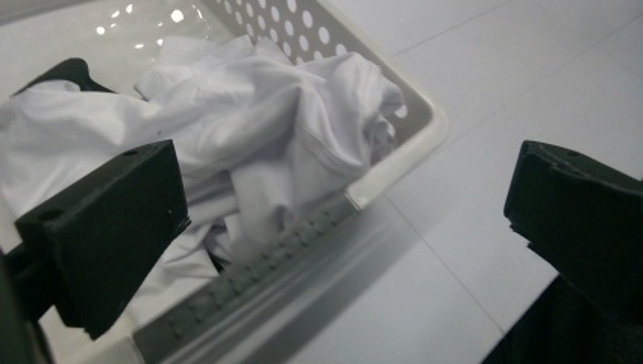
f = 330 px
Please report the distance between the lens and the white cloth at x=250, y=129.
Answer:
0.138 m.
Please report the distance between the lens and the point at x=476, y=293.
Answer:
0.196 m.
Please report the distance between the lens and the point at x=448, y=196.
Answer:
0.226 m.
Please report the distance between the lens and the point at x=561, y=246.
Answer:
0.072 m.
